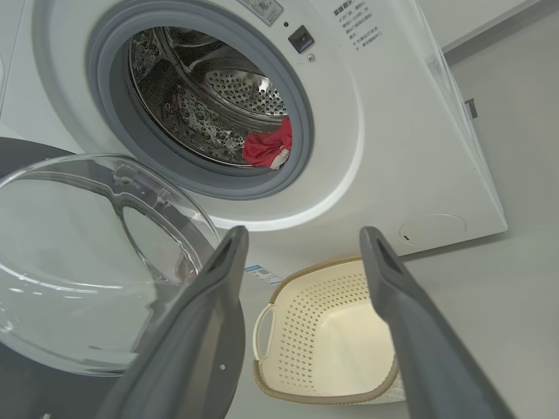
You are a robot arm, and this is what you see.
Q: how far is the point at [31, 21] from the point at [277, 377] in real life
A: 23.6 inches
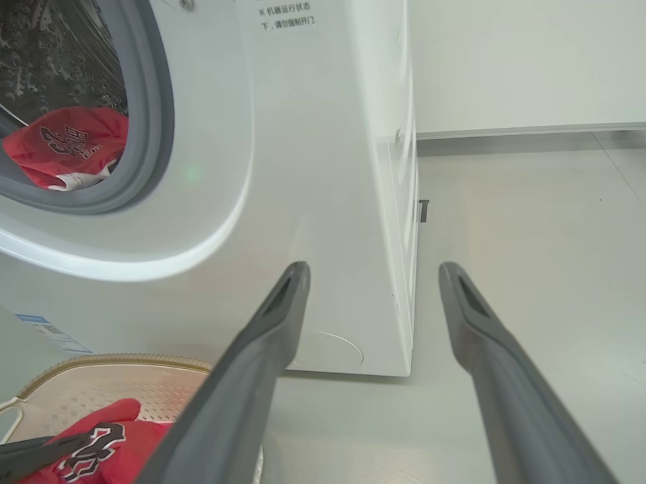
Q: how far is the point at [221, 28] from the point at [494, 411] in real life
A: 8.7 inches
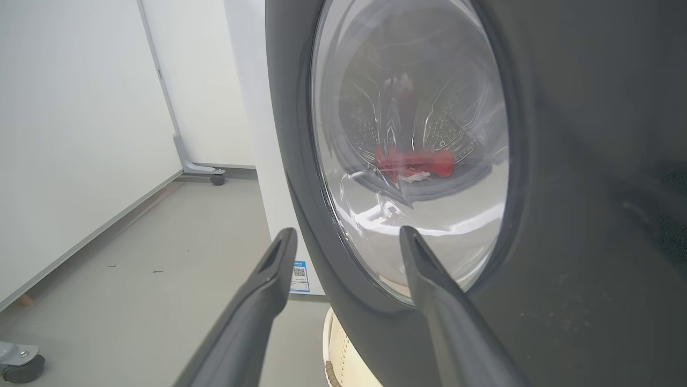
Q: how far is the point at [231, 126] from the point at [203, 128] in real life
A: 4.9 inches
